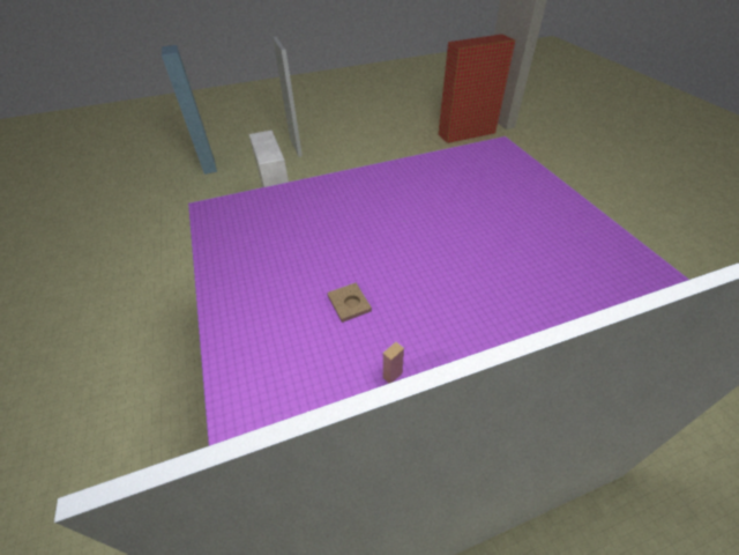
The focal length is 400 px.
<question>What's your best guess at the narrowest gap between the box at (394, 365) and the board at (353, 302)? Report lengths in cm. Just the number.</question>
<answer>18.3</answer>
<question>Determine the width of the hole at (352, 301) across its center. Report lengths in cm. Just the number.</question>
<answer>4.5</answer>
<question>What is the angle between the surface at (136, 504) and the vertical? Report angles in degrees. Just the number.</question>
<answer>0</answer>
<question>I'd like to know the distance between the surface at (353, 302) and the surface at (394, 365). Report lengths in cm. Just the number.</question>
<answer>27.8</answer>
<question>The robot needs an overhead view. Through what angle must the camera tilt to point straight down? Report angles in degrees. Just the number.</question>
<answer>44</answer>
